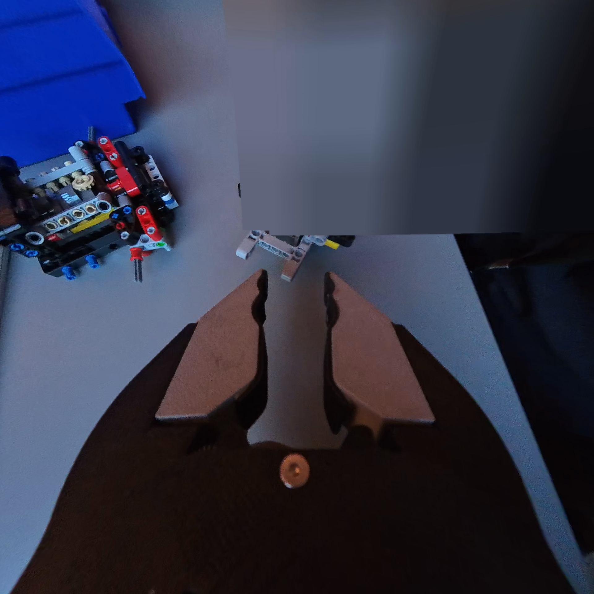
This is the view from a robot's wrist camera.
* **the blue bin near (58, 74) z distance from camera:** 6.0 inches
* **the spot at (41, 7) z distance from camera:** 5.0 inches
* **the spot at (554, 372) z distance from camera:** 7.8 inches
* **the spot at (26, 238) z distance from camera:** 5.5 inches
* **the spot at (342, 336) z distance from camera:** 3.5 inches
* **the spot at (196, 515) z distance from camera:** 1.7 inches
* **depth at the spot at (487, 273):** 8.8 inches
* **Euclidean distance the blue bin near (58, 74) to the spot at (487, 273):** 13.6 inches
